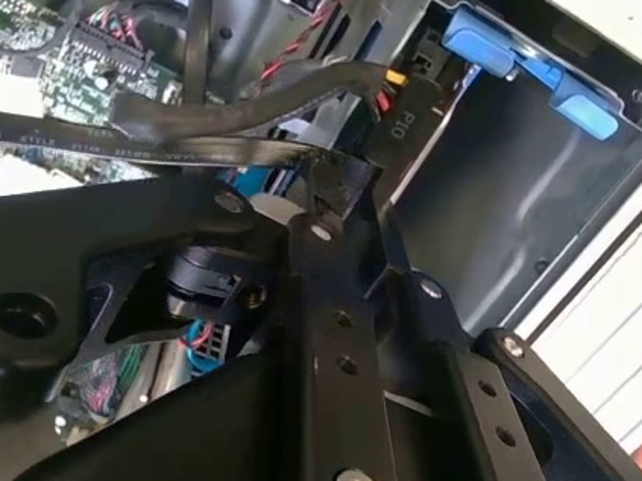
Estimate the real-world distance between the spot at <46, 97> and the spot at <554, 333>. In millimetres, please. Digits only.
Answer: 328
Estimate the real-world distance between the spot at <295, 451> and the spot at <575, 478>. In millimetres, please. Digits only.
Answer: 54
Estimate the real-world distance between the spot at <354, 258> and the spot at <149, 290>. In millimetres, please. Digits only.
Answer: 38
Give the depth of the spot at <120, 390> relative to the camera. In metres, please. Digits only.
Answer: 0.288
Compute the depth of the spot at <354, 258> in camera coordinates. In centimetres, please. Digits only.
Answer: 11.4
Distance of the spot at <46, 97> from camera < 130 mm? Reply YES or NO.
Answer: NO
